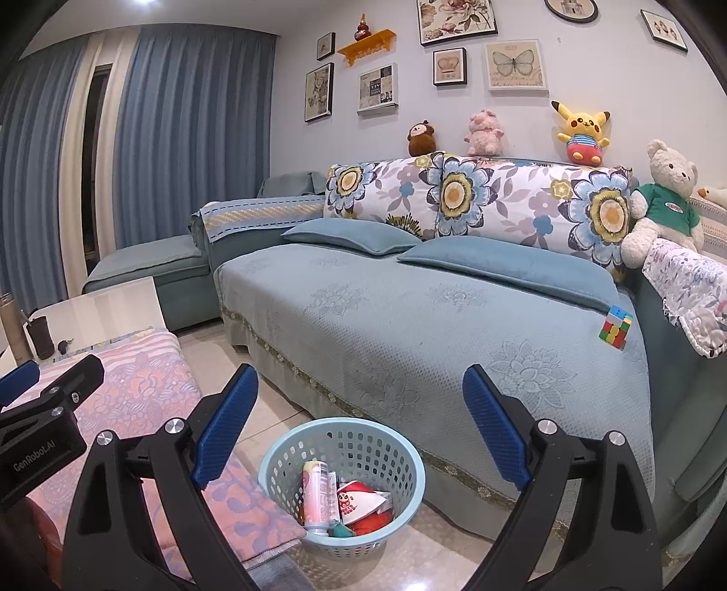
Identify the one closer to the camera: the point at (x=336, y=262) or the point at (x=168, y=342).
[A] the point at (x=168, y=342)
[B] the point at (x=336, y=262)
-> [A]
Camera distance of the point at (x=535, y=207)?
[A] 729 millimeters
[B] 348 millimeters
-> [A]
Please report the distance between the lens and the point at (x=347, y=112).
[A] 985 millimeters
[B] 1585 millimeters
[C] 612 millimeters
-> [B]
